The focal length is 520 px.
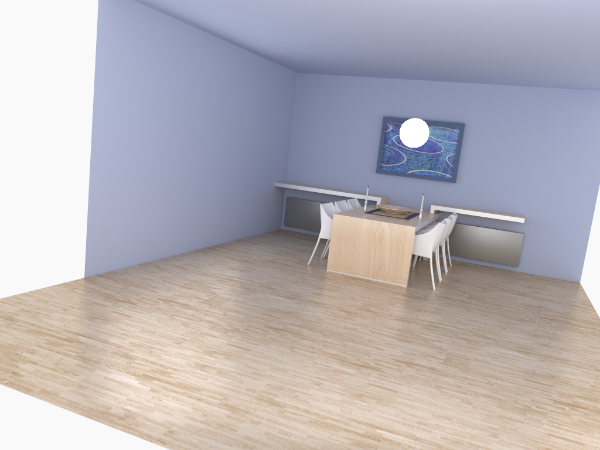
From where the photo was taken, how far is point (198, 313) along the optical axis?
4406mm

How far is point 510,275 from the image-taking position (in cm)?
747

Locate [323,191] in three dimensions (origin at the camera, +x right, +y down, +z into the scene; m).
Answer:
(0.37, -0.53, 8.37)

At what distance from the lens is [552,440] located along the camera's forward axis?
296cm

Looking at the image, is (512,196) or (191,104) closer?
(191,104)

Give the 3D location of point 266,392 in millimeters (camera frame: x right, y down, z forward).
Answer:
(-200, 1016, 3145)

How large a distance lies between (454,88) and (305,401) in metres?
6.17

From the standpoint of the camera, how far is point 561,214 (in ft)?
24.6

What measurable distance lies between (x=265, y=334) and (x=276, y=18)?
3079 millimetres

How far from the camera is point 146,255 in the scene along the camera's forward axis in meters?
5.86

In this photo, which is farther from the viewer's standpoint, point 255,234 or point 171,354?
point 255,234

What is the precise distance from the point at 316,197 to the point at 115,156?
4.31 metres

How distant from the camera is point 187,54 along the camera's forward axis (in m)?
5.96

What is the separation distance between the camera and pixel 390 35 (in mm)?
5291

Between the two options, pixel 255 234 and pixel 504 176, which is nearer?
pixel 504 176

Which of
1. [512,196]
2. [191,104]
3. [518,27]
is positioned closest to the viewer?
[518,27]

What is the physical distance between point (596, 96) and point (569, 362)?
4.54 meters

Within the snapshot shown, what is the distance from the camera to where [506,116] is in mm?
7647

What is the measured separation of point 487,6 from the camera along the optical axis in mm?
3962

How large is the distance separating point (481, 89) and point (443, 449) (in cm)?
624

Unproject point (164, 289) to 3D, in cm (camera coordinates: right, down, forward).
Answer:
(-130, 61, 496)

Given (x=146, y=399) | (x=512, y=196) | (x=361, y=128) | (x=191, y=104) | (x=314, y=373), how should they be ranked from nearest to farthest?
(x=146, y=399), (x=314, y=373), (x=191, y=104), (x=512, y=196), (x=361, y=128)

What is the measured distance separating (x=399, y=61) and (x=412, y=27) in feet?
5.94
